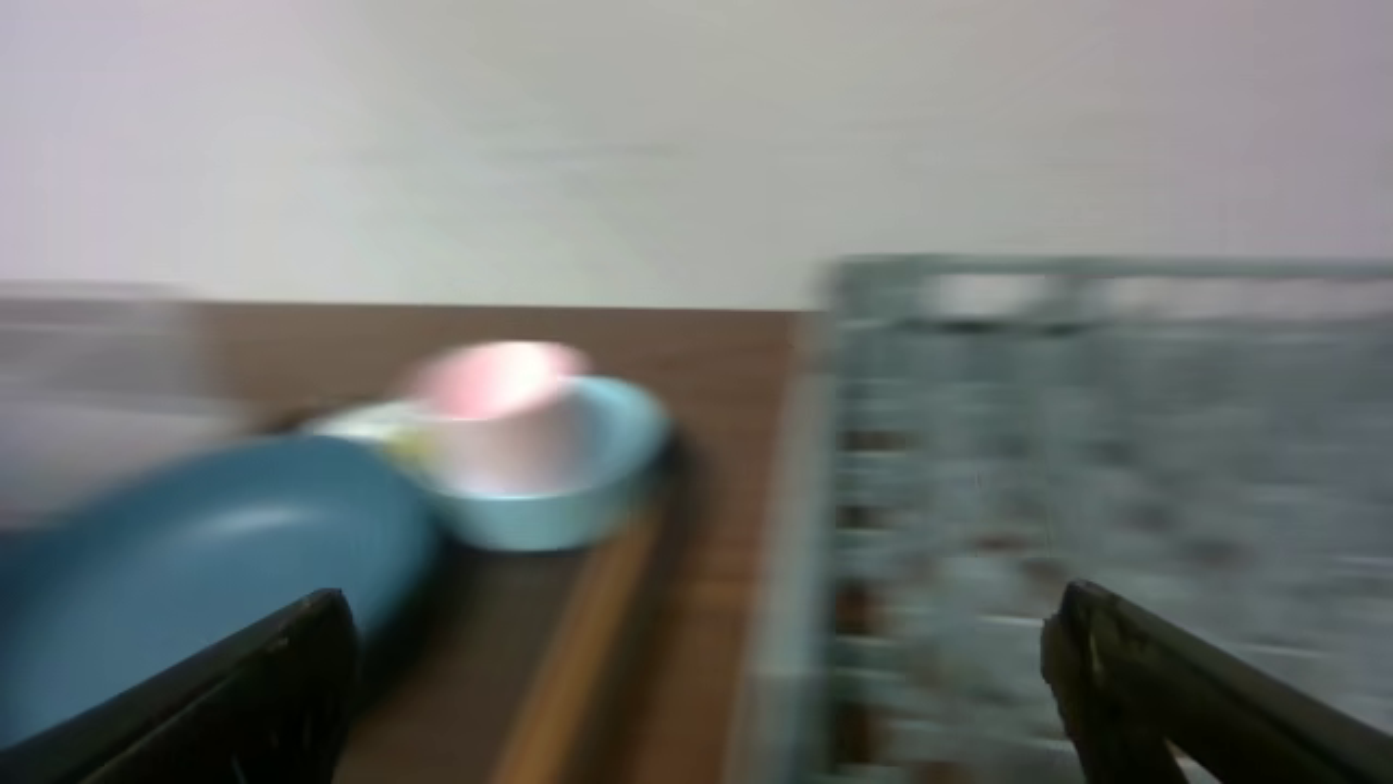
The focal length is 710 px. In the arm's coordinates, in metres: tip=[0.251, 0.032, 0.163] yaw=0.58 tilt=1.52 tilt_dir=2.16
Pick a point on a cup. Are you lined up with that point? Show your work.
Cup: at (495, 390)
Where the gripper would land if lowered vertically: below the picture
Offset right in the picture ≈ -0.113 m
Offset up in the picture ≈ 0.262 m
Picture right, in the arm's axes = (cos(yaw), sin(yaw)) = (cos(0.58), sin(0.58)) = (0.836, 0.548)
Picture up, in the arm's axes = (-sin(yaw), cos(yaw)) = (-0.548, 0.836)
Move = offset right × picture right + offset up × picture up = -0.113 × (0.836, 0.548) + 0.262 × (-0.548, 0.836) = (-0.238, 0.157) m
Target = tip + move = (0.251, 0.032) + (-0.238, 0.157) = (0.013, 0.189) m
Distance to move = √((-0.238)² + 0.157²) = 0.285 m
Lined up (within 0.02 m)? 0.285 ≥ 0.02, so no
